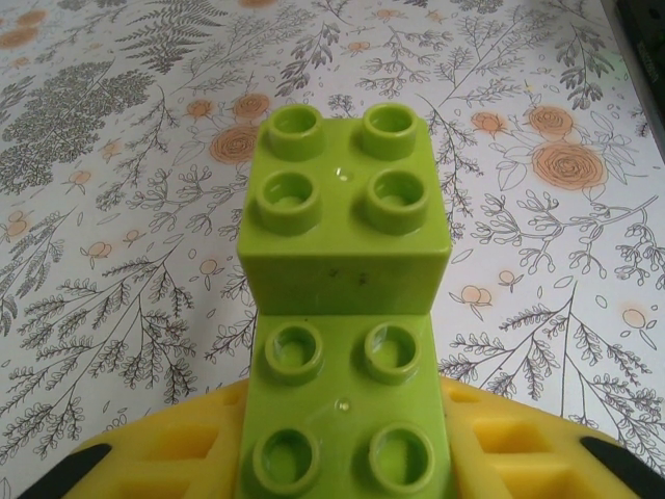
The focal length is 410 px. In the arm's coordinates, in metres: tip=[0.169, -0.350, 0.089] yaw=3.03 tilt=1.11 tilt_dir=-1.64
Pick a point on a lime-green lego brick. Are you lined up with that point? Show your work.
Lime-green lego brick: pixel (319, 390)
Spot straight below the gripper: (343, 398)
Offset right in the picture ≈ -0.001 m
Offset up in the picture ≈ -0.008 m
Picture right, in the arm's axes = (cos(yaw), sin(yaw)) = (cos(3.03), sin(3.03)) = (-0.994, 0.111)
Picture up, in the arm's axes = (-sin(yaw), cos(yaw)) = (-0.111, -0.994)
Move = offset right × picture right + offset up × picture up = -0.001 × (-0.994, 0.111) + (-0.008) × (-0.111, -0.994) = (0.002, 0.008) m
Goal = tip + move = (0.169, -0.350) + (0.002, 0.008) = (0.171, -0.342) m
Distance to move = √(0.002² + 0.008²) = 0.008 m
Lined up (within 0.02 m)? 0.008 < 0.02, so yes
